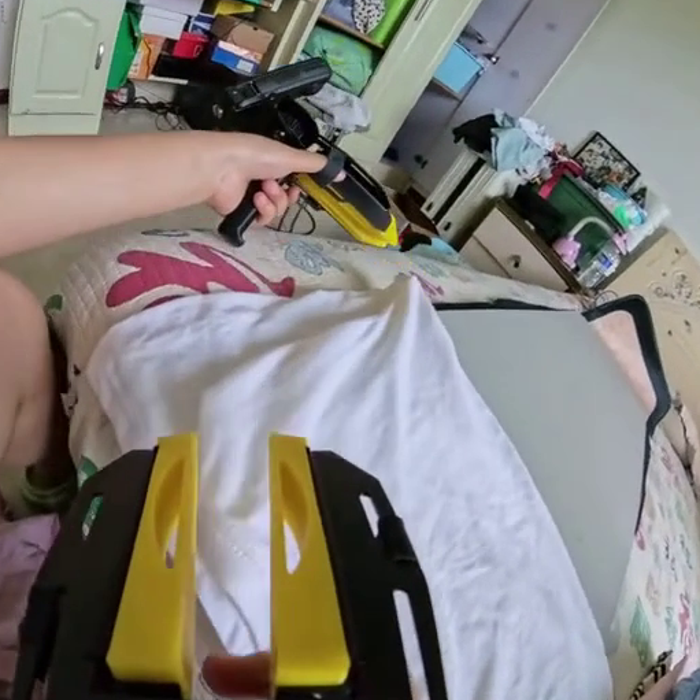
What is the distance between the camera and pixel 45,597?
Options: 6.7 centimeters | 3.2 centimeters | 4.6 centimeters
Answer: 4.6 centimeters
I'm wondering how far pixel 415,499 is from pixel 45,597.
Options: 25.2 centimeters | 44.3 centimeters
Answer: 25.2 centimeters
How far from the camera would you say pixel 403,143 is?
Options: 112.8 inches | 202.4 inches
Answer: 112.8 inches
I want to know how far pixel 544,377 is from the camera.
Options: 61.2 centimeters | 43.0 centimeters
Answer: 61.2 centimeters
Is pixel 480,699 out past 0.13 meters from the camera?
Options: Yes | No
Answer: Yes
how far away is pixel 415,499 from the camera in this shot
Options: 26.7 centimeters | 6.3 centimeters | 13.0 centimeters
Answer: 26.7 centimeters
